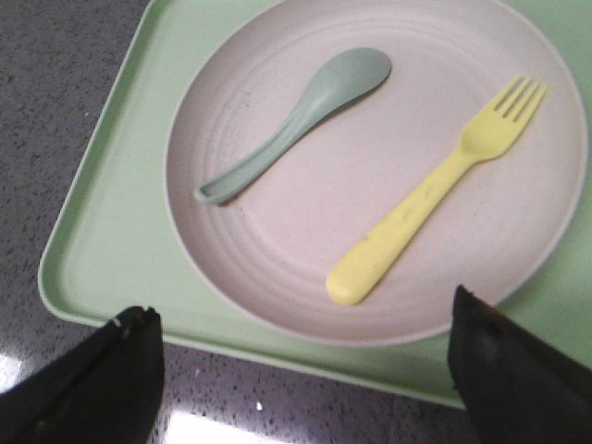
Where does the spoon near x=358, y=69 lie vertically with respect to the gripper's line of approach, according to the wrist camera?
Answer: 5.4 centimetres up
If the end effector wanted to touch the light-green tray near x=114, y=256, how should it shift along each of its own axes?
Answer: 11.9 centimetres left / 5.9 centimetres down / 16.6 centimetres forward
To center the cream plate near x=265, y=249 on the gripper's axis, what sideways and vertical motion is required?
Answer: 2.0 centimetres left / 4.3 centimetres down
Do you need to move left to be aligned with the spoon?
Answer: no
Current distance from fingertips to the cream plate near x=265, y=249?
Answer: 15.0 centimetres
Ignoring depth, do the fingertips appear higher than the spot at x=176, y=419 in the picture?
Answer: yes
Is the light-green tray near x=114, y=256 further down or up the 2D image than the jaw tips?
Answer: up
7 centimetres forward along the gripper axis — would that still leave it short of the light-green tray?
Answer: yes
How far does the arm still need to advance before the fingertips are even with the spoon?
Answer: 19.8 centimetres
